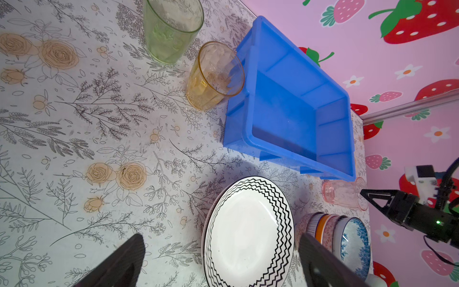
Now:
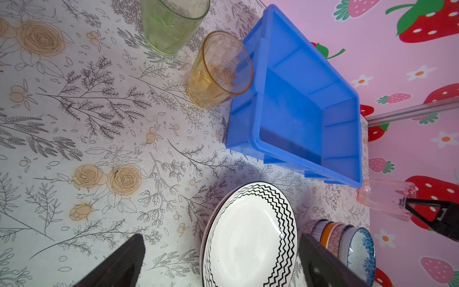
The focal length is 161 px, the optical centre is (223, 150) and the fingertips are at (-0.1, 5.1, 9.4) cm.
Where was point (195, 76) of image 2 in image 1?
[192, 82]
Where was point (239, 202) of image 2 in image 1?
[236, 195]
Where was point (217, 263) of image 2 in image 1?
[218, 253]
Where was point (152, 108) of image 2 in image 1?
[155, 111]
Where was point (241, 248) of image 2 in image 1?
[240, 239]
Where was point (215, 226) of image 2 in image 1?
[214, 218]
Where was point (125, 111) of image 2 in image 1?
[131, 114]
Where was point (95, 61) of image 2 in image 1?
[104, 72]
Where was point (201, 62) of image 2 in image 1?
[197, 69]
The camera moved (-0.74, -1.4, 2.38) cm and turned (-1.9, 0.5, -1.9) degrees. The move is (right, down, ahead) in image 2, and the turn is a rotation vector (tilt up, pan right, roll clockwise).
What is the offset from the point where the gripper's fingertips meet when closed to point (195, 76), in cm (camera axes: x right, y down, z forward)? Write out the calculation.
Same point in image 1: (192, 82)
Lens distortion: small
Without the rotation = (192, 82) rotated by (1.9, -0.5, 1.9) degrees = (192, 74)
Shift in x = 192 - 195 = -3 px, too small to triangulate
Depth ≈ 23.0 cm
Right of the camera ≈ -4.0 cm
Down from the camera ≈ -9.8 cm
Offset = (right, down, depth) - fingertips = (-4.0, -9.8, 23.0) - (-0.1, 5.1, 9.4) = (-3.9, -14.9, 13.6) cm
Between the fingers? no
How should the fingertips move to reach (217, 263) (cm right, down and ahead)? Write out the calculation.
Same point in image 1: (218, 253)
Lens distortion: small
Without the rotation = (218, 253) rotated by (1.9, -0.5, 1.9) degrees = (213, 245)
Shift in y = 245 - 263 = -18 px
Pixels from centre = 245 - 150 = 95 px
Depth = (focal length × move down - pixels from centre × move ahead) / shift = (161 × (-1.4) - 95 × 2.38) / (-18) = (-225.4 - 226.1) / (-18) = -451.5 / (-18) = 25.1 cm
Right of the camera ≈ -0.8 cm
Down from the camera ≈ 16.5 cm
Offset = (right, down, depth) - fingertips = (-0.8, 16.5, 25.1) - (-0.1, 5.1, 9.4) = (-0.7, 11.4, 15.7) cm
Between the fingers? no
